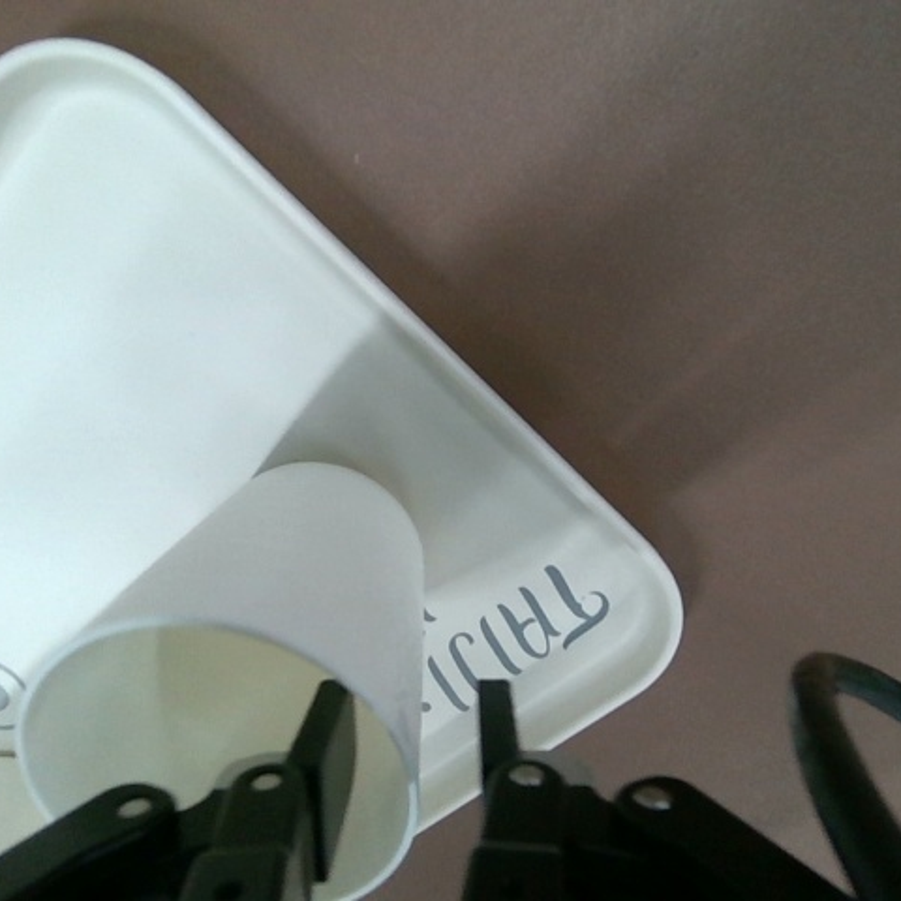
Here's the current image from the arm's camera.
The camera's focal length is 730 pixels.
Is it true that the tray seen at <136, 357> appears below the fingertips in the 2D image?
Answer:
No
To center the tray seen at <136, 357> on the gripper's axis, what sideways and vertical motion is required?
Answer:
7.3 centimetres to the left, 8.1 centimetres up
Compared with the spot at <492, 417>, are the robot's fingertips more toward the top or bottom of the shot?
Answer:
Bottom
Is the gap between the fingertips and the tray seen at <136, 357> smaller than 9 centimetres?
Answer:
No
